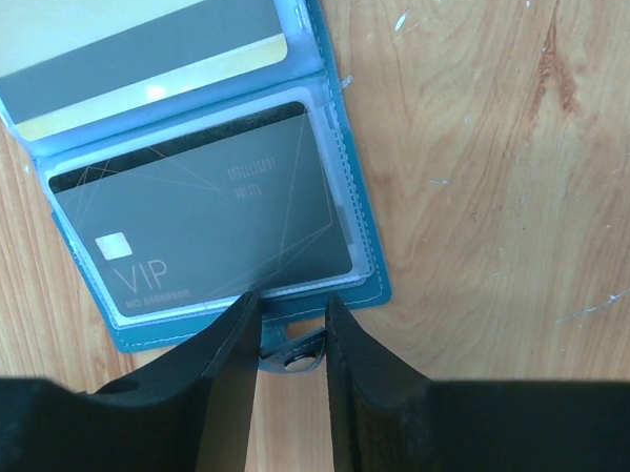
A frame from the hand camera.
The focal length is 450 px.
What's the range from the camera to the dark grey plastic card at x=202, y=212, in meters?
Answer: 0.138 meters.
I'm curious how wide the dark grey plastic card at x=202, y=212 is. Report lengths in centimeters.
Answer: 5.2 centimeters.
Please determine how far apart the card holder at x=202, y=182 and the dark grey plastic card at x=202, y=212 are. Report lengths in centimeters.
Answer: 1.0 centimeters.
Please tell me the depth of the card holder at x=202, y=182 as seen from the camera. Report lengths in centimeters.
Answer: 13.4 centimeters.
